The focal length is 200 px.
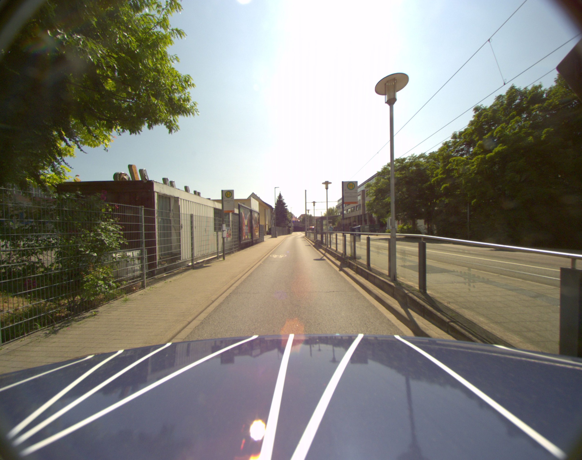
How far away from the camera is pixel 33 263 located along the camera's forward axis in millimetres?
2997

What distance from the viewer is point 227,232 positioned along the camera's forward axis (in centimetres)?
1143

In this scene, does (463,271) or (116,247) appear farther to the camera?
(463,271)

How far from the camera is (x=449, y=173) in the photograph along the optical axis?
20708 mm

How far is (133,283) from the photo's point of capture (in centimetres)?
548

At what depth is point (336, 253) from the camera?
11121 mm

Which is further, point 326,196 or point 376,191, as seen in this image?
point 376,191

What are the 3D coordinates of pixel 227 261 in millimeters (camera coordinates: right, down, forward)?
(-3344, 1472, 10493)

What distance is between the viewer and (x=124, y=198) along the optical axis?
245 inches

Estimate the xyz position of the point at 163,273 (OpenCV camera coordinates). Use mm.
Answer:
(-4220, 1347, 6706)

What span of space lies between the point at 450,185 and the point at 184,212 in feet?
79.5

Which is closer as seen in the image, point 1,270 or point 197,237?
point 1,270

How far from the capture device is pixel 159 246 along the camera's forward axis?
6682 millimetres

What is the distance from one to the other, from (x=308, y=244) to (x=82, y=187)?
61.8 ft

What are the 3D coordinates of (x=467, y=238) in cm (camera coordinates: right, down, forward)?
(1649, 55, 1925)

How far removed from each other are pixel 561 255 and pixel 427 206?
14871 millimetres

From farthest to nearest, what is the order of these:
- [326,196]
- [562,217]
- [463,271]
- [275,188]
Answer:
1. [275,188]
2. [562,217]
3. [326,196]
4. [463,271]

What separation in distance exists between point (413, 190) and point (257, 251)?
22.2 m

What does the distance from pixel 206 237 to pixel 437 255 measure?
1183 centimetres

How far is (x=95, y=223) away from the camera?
3.94m

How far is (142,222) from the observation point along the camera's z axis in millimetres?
5137

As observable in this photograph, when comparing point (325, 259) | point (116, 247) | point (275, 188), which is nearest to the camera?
point (116, 247)

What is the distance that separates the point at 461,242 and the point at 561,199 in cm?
809
